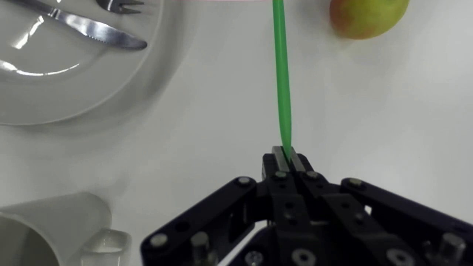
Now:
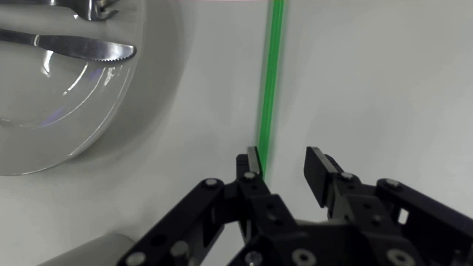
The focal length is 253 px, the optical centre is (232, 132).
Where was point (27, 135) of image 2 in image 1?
[19, 92]
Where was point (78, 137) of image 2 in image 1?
[76, 103]
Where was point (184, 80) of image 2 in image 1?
[177, 77]
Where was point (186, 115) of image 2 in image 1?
[172, 104]
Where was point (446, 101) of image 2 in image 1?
[350, 130]
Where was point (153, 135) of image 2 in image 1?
[141, 115]
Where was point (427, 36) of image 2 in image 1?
[345, 86]
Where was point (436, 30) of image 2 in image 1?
[350, 84]
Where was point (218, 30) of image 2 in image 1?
[211, 46]
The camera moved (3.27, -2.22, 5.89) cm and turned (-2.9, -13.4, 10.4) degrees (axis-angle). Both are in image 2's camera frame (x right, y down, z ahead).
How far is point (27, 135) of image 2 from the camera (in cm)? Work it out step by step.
Same point in image 1: (19, 92)
Lens distortion: small
Without the rotation = (19, 92) rotated by (2.9, 13.4, -10.4) degrees = (100, 114)
Shift in x = 100 - 27 = 73 px
Pixels from centre = 100 - 232 = -132 px
Depth = (focal length * move right - pixels from centre * move ahead) / shift = (253 * 3.27 - (-132) * 5.89) / 73 = (827.31 - (-777.48)) / 73 = 1604.79 / 73 = 22.0 cm
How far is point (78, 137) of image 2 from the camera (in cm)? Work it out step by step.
Same point in image 1: (76, 103)
Lens distortion: small
Without the rotation = (76, 103) rotated by (2.9, 13.4, -10.4) degrees = (144, 115)
Shift in x = 144 - 78 = 66 px
Pixels from centre = 144 - 232 = -88 px
Depth = (focal length * move right - pixels from centre * move ahead) / shift = (253 * 3.27 - (-88) * 5.89) / 66 = (827.31 - (-518.32)) / 66 = 1345.63 / 66 = 20.4 cm
